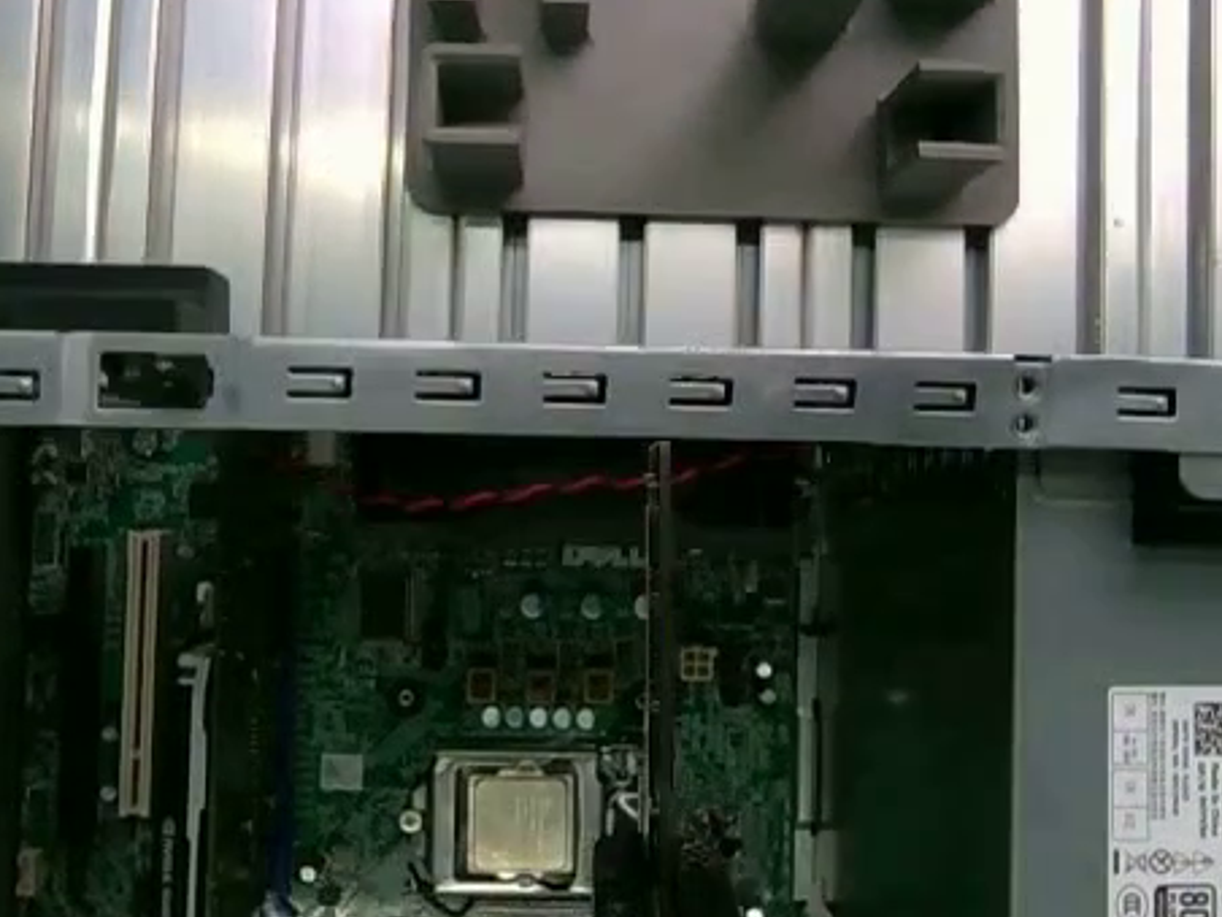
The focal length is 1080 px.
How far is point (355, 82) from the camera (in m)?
0.359
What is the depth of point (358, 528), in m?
0.340
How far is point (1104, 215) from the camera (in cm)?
36.8
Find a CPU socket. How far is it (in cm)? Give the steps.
Position in the image: (515, 812)
Edge pixels: (431, 823), (598, 823)
Apparent size = 598 − 431 = 167 px
Real size ≈ 5.2 cm
Distance from the camera = focal length × real size / apparent size = 1080 × 5.2 / 167 = 33.6 cm
